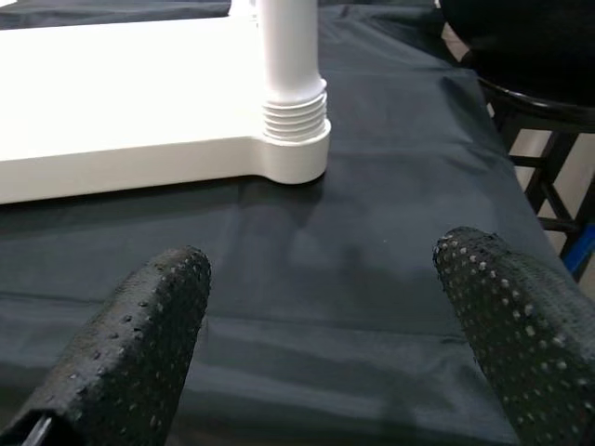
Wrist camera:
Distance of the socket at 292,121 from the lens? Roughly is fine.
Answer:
roughly 10 in
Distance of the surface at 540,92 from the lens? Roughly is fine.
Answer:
roughly 20 in
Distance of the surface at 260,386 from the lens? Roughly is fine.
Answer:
roughly 8 in
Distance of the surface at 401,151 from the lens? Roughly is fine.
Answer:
roughly 13 in
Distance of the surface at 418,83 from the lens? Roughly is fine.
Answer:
roughly 17 in
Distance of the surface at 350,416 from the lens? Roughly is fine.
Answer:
roughly 7 in
